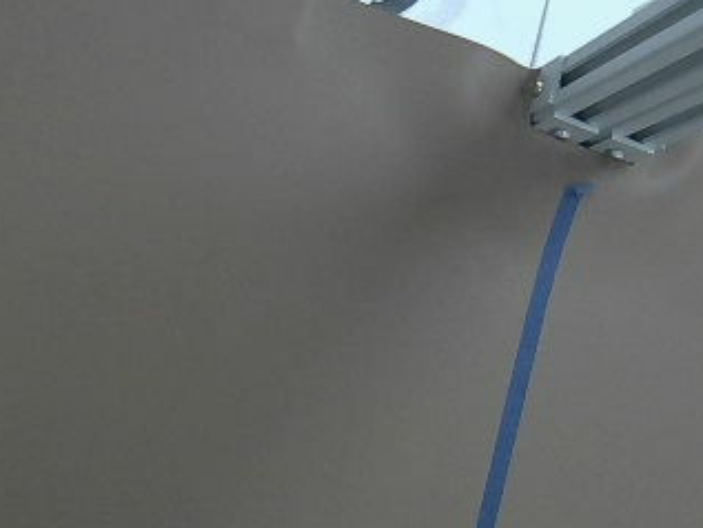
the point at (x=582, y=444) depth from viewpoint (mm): 531
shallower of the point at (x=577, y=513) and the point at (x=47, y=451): point at (x=47, y=451)
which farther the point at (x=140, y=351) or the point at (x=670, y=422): point at (x=670, y=422)
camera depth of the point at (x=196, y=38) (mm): 494
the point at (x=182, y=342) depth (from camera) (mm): 473
